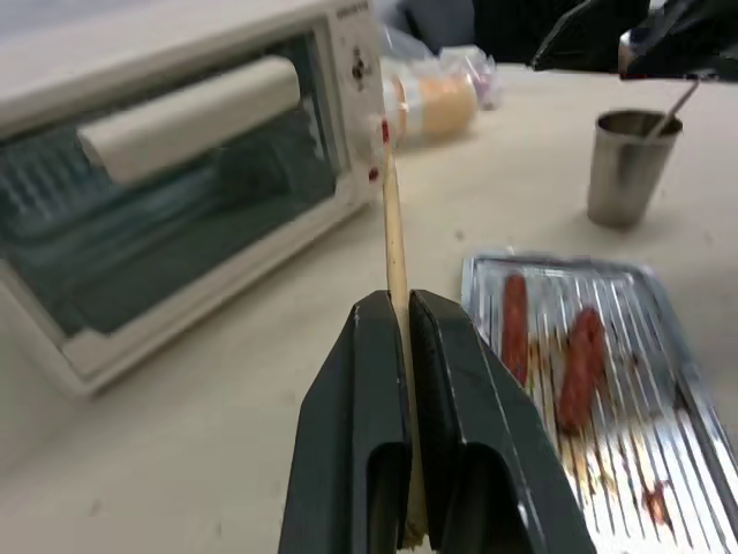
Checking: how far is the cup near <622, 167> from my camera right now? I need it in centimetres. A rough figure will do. 36 cm
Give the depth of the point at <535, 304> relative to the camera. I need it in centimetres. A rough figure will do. 31 cm
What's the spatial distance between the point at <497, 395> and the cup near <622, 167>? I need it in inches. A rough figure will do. 14 in
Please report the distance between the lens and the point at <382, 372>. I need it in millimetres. 68 mm
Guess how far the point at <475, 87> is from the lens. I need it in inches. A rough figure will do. 21 in
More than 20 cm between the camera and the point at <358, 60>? Yes
